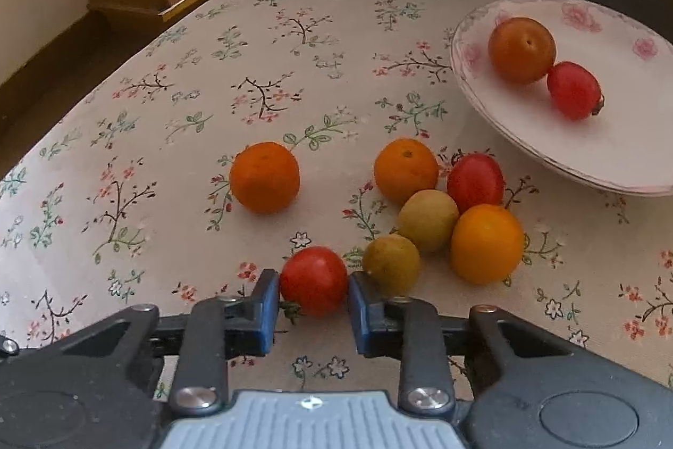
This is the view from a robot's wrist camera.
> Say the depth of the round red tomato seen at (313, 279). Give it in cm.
Approx. 13.1 cm
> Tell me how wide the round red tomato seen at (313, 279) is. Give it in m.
Approx. 0.025 m
